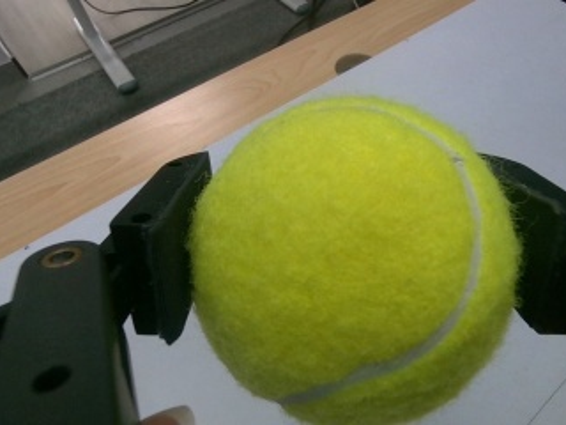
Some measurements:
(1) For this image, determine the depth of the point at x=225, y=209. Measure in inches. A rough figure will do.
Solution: I'd say 3 in.
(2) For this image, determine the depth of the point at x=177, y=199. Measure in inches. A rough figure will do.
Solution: I'd say 4 in.
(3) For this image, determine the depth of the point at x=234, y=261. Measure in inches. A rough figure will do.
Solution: I'd say 3 in.
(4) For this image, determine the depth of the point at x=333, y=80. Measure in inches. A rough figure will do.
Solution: I'd say 15 in.
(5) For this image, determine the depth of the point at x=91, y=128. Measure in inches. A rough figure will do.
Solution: I'd say 53 in.
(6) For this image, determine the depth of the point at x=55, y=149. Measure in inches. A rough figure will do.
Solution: I'd say 51 in.
